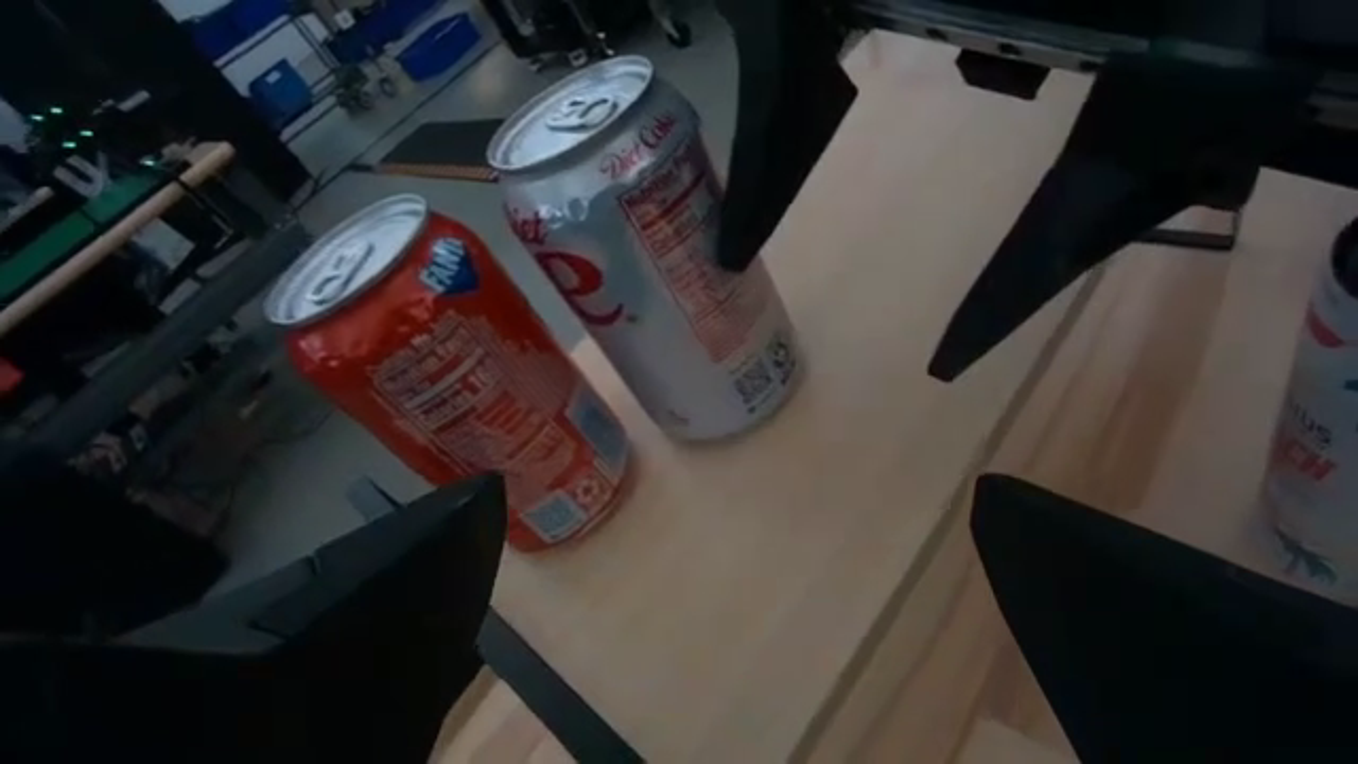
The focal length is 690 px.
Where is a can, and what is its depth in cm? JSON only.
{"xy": [610, 189], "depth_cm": 18.9}
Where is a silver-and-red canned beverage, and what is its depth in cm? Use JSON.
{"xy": [1312, 457], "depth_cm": 22.3}
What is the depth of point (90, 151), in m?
2.222
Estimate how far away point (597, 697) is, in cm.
20.8
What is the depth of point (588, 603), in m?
0.232
